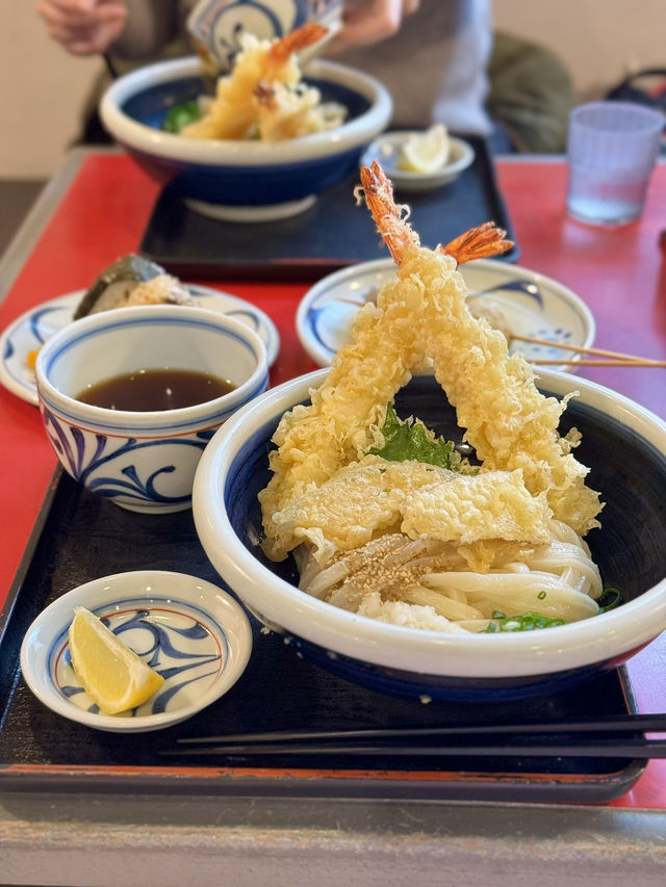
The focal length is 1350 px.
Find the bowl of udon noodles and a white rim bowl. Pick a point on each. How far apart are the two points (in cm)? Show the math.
Bowl of udon noodles: pixel (248, 130), depth ≈ 105.4 cm
White rim bowl: pixel (244, 148), depth ≈ 98.9 cm
Offset across the image ≈ 2.8 cm
Depth offset = 105.4 - 98.9 = 6.5 cm
Straight-line distance = √(offset across the image² + depth offset²) = √(2.8² + 6.5²) = 7.1 cm
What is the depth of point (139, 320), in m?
0.81
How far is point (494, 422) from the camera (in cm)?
72.5
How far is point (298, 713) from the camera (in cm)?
68.4
